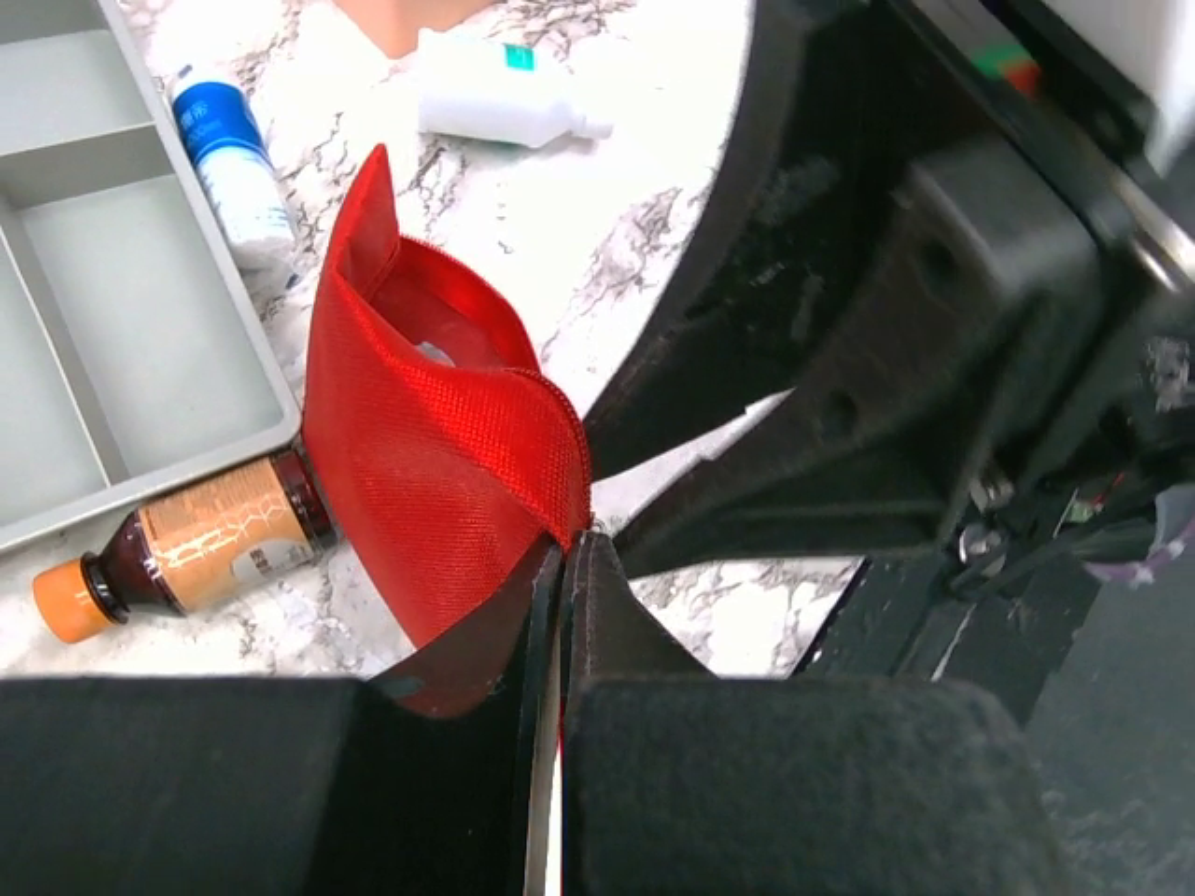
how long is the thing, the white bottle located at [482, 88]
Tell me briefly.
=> About 83 millimetres.
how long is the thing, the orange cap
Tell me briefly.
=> About 27 millimetres.
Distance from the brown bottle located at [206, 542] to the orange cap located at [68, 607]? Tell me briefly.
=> Roughly 50 millimetres.
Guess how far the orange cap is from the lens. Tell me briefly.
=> 252 millimetres from the camera.
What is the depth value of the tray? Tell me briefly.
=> Approximately 307 millimetres.
